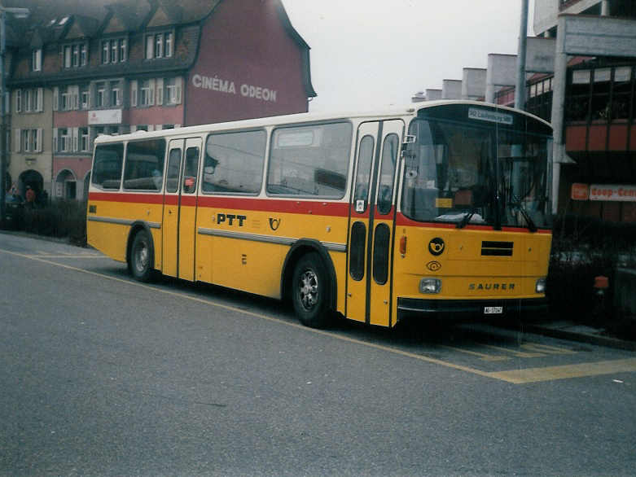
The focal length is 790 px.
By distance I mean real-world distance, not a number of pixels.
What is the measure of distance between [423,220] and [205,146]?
17.1 ft

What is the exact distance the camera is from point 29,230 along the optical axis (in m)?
27.0

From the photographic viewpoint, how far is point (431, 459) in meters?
4.68

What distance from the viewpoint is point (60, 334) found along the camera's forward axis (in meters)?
8.38

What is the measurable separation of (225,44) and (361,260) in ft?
119

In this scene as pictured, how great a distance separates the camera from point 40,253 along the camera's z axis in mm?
19336

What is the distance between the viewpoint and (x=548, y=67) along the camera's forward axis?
11105 mm

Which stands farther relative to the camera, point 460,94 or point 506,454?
point 460,94

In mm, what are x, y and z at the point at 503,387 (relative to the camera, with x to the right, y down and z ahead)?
(1597, 1286, 6767)

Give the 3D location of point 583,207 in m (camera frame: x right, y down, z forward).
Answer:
(4.87, -0.58, 14.45)

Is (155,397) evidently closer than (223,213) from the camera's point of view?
Yes

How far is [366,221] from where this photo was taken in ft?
29.1

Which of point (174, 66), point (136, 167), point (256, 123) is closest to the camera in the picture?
point (256, 123)

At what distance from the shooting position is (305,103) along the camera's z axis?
140 feet

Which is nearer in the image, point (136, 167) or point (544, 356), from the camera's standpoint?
point (544, 356)

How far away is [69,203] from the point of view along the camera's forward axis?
26.6 meters

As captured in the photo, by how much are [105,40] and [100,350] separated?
131ft

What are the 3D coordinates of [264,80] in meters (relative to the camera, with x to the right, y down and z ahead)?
(-3.38, -9.96, 49.39)

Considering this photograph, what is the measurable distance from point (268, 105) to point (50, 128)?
13895 millimetres

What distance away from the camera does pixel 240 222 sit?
11.3m

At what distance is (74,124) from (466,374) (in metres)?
45.1

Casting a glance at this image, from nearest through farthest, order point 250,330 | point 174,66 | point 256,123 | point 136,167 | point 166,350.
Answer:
point 166,350, point 250,330, point 256,123, point 136,167, point 174,66

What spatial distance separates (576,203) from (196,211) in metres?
6.39
